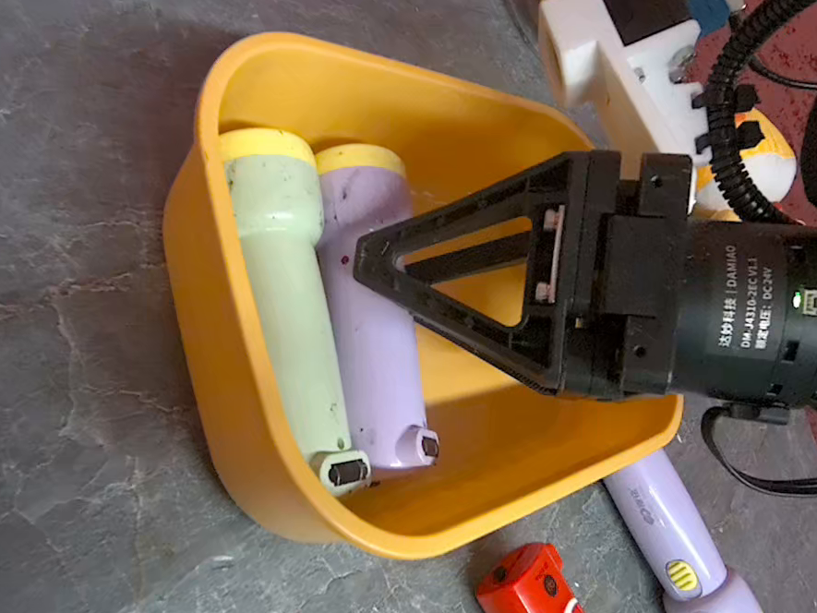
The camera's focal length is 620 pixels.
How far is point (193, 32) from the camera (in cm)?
26.8
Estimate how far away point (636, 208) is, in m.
0.178
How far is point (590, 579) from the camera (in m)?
0.327
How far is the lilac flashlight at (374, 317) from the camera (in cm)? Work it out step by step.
Actual span ≈ 11.7 cm
Endpoints: (356, 144), (391, 472)
Span in the image = sqrt((391 - 356)^2 + (472 - 144)^2) = 330 px
Distance from the camera = focal length * actual span / span in the image = 620 * 11.7 / 330 = 22.0 cm
